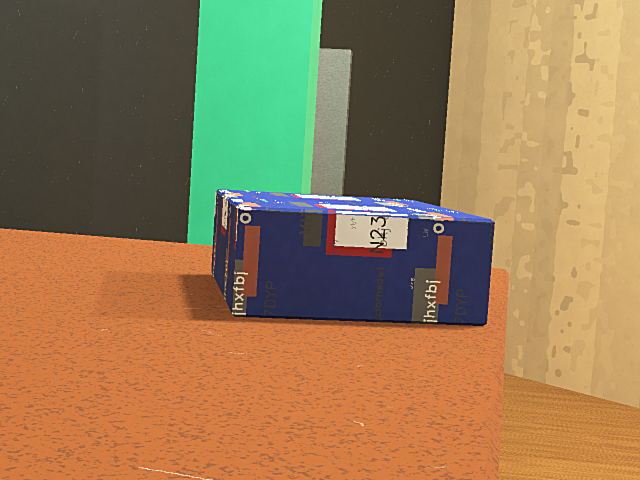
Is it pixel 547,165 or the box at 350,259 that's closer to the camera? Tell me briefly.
the box at 350,259

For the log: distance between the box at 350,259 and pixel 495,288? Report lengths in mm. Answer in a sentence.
The distance is about 108 mm.

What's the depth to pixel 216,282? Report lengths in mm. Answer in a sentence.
It's 346 mm away.

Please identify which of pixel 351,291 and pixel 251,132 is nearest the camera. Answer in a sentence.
Pixel 351,291 is the nearer one.

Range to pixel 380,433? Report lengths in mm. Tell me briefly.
Looks like 175 mm.

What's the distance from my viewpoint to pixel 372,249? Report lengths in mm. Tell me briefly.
284 mm or so.

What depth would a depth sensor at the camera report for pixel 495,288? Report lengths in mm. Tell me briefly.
Around 377 mm.

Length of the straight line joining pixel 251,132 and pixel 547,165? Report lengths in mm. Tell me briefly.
Roughly 1944 mm in a straight line.

